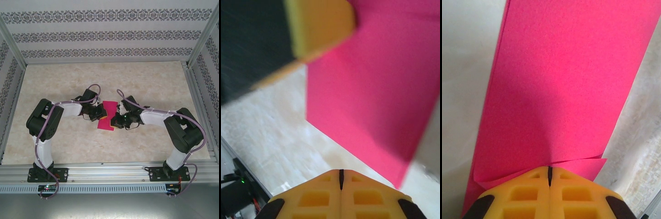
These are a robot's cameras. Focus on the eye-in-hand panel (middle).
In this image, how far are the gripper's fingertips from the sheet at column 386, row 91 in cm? 5.2 centimeters.
